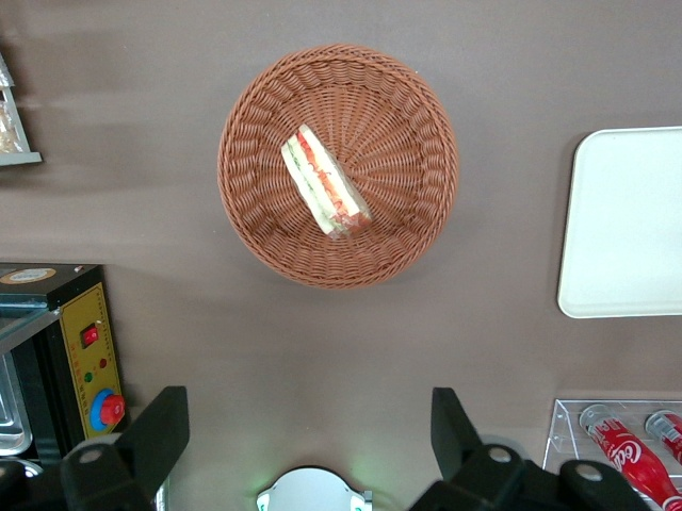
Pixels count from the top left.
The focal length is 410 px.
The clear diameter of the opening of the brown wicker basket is 10.8 in.
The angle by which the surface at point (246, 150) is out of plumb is 31°.
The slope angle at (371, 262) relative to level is 53°.
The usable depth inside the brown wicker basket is 1.7 in.
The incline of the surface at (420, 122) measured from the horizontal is 64°.
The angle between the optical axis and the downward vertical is 17°.
